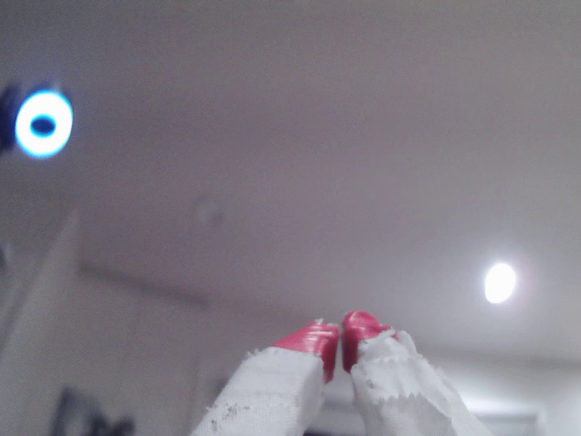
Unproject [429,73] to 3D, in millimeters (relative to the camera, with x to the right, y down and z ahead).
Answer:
(329, -347, 1105)

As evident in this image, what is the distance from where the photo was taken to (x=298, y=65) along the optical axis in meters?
1.152

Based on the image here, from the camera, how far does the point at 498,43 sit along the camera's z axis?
101.5 centimetres

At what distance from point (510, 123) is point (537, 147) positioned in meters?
0.109

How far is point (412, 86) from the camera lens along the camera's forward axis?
44.56 inches

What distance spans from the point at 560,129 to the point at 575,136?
2.24 inches

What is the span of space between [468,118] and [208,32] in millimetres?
674

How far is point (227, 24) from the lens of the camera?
110.9cm

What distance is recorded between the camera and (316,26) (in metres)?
1.082

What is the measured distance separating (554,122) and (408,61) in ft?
1.383

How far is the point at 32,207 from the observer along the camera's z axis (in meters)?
1.676

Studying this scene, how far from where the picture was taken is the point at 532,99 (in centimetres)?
108.1

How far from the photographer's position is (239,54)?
1154 mm

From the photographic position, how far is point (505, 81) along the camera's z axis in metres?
1.072

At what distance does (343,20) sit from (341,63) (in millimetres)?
111

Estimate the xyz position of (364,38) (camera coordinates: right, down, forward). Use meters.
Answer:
(0.169, -0.417, 1.080)

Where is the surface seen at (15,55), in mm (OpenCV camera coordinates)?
(-839, -501, 1211)
